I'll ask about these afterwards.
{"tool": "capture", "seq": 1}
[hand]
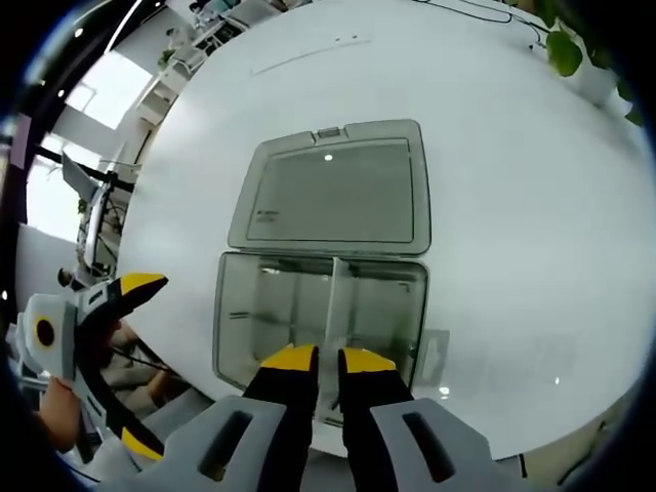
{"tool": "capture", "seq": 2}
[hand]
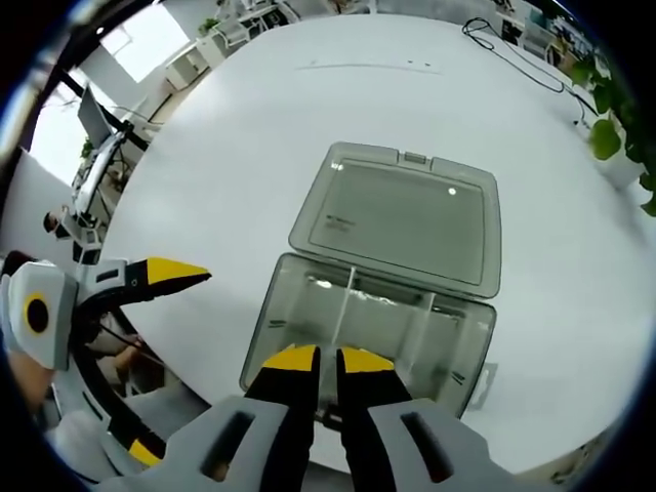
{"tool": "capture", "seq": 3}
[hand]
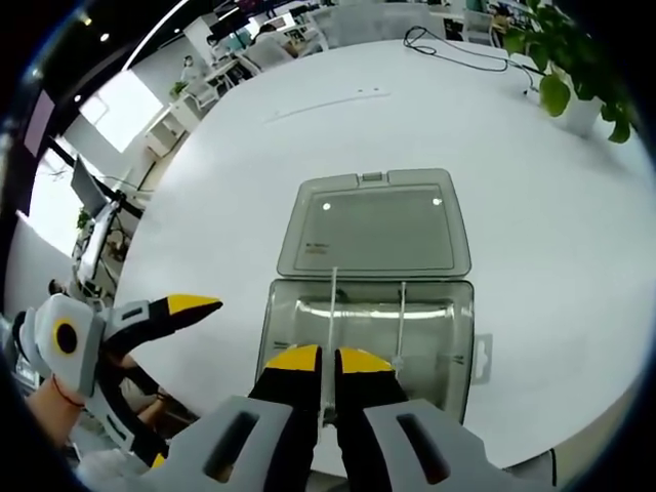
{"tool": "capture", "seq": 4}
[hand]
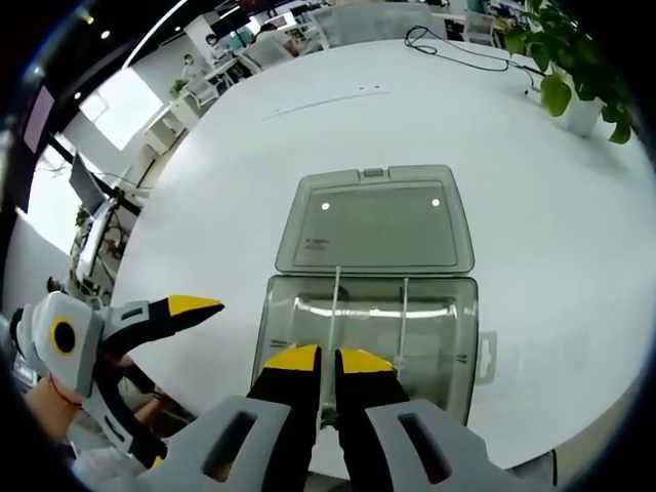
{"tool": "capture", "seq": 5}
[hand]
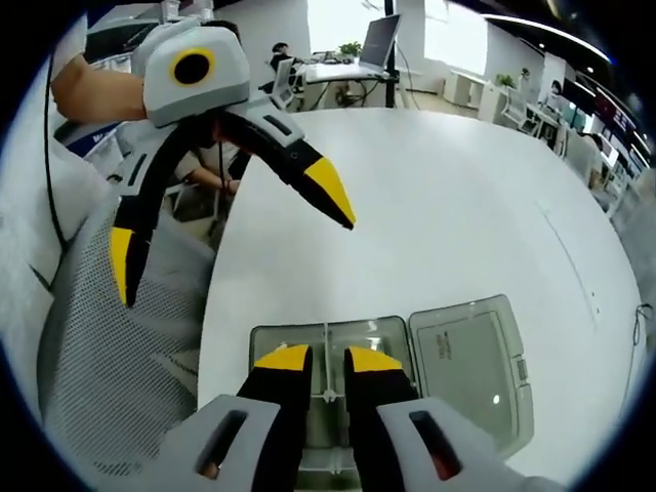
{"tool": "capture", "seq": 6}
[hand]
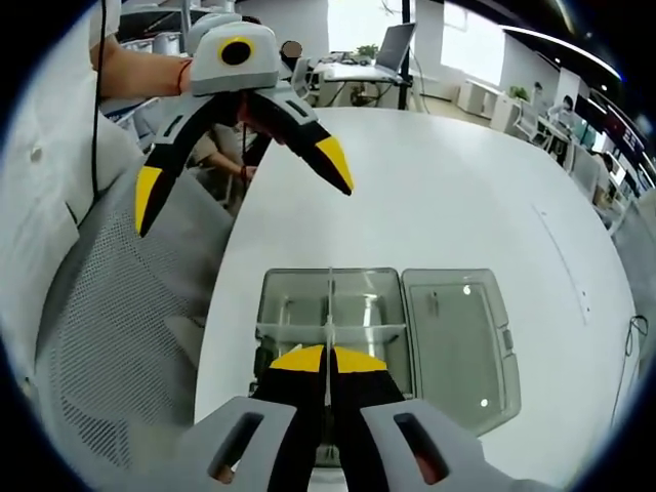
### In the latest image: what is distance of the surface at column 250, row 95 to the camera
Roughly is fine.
6 inches from the camera.

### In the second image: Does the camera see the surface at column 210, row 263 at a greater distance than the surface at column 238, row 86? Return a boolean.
False

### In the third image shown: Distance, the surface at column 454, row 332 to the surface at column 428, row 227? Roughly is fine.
~4 inches

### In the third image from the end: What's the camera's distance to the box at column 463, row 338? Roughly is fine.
About 5 inches.

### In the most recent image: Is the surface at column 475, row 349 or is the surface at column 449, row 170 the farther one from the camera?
It's the surface at column 449, row 170.

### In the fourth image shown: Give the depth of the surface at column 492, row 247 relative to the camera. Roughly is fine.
Roughly 7 inches from the viewpoint.

